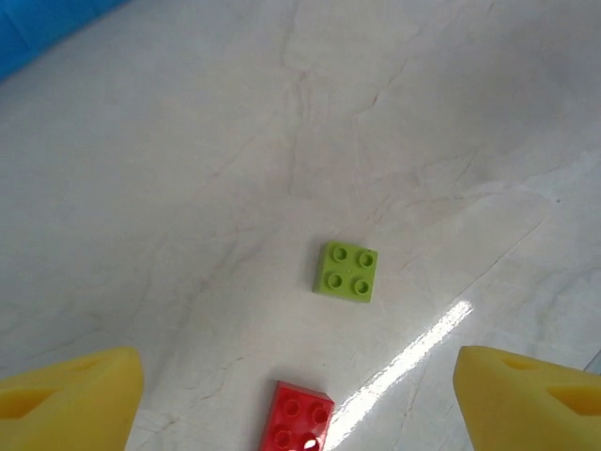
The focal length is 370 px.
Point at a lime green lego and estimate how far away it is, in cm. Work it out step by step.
Pixel: (345, 276)
Endpoints: (320, 265), (374, 277)
Size in the image = √((374 - 320)² + (277 - 265)²) = 55 px
Actual size ≈ 3.3 cm
Distance = focal length · actual size / size in the image = 370 · 3.3 / 55 = 22.2 cm
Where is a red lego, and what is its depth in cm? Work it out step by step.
Pixel: (301, 411)
Endpoints: (270, 416), (326, 431)
Size in the image = √((326 - 270)² + (431 - 416)²) = 58 px
Actual size ≈ 3.2 cm
Distance = focal length · actual size / size in the image = 370 · 3.2 / 58 = 20.4 cm
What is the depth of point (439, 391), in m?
0.231
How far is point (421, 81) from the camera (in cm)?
27.5
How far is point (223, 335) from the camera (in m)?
0.218
